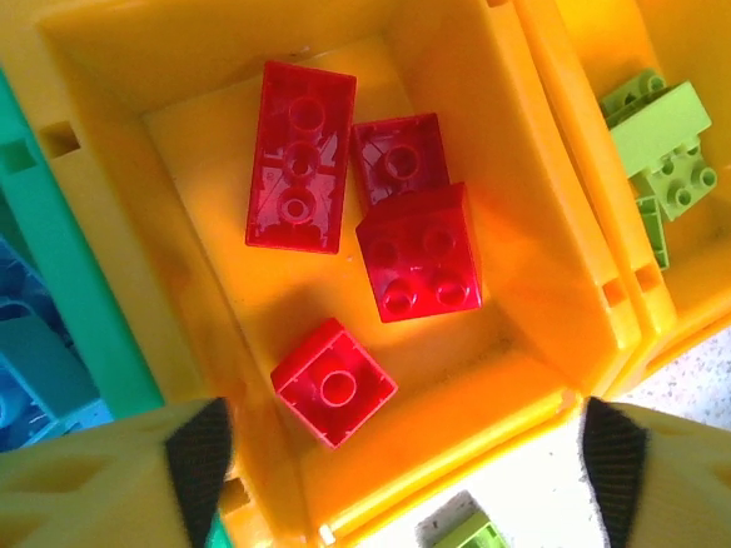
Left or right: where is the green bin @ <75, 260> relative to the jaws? Left
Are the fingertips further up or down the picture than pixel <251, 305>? Down
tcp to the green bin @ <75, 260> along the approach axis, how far 1.0 inches
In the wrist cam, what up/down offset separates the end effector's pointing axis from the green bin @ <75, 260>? 0.9 inches up
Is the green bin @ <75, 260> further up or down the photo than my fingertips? Up
